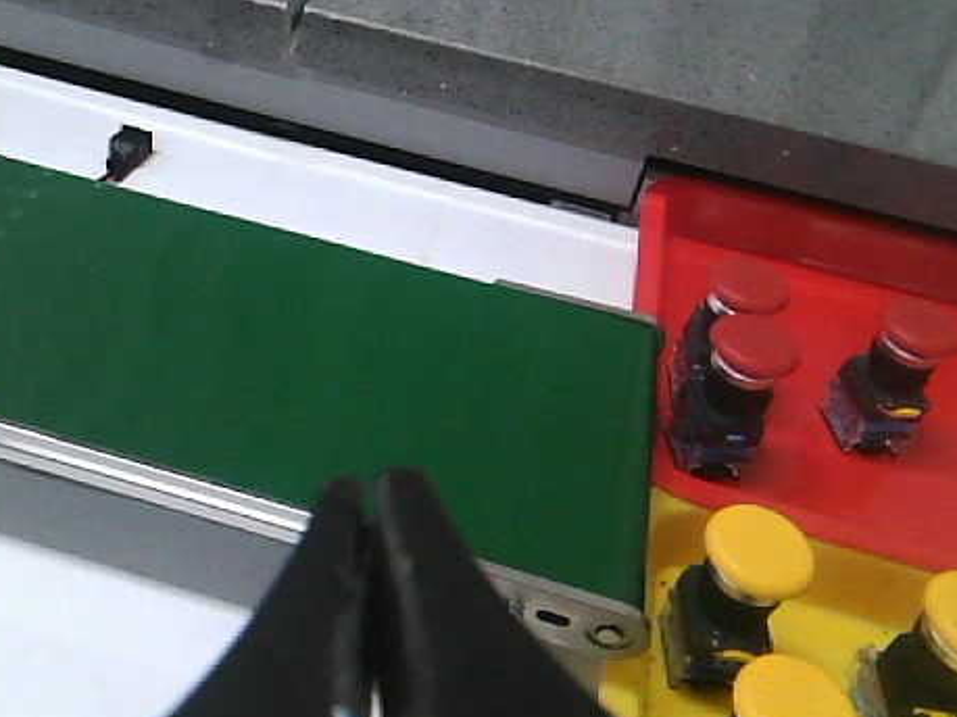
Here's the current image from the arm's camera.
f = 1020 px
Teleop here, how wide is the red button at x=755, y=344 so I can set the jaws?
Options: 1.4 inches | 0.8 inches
1.4 inches
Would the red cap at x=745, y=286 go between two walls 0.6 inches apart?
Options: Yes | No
No
